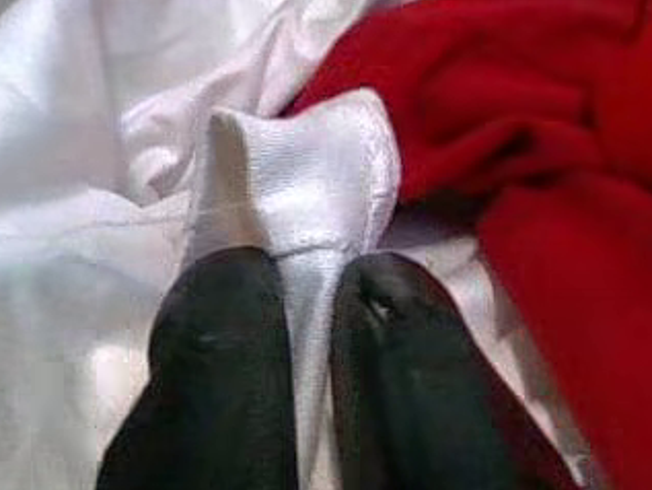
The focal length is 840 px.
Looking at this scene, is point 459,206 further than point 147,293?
Yes

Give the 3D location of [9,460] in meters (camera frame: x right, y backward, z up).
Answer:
(-0.035, -0.089, -0.024)

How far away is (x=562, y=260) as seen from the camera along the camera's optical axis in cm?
15.7

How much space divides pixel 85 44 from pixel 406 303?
5.07 inches

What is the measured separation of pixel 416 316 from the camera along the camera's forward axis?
0.273 feet

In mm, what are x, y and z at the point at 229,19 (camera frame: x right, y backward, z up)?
(-27, -231, 63)

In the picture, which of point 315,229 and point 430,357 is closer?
point 430,357

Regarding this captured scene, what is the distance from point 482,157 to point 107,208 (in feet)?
0.267

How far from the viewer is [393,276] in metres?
0.091

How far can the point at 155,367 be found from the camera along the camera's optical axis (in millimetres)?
75

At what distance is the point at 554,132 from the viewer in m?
0.175

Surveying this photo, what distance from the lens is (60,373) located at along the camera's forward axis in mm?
100

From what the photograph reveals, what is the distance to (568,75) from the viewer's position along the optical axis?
0.191m

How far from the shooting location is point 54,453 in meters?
0.091

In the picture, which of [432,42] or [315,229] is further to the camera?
[432,42]

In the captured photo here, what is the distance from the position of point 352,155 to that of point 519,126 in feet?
0.242

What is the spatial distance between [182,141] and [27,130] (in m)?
0.071

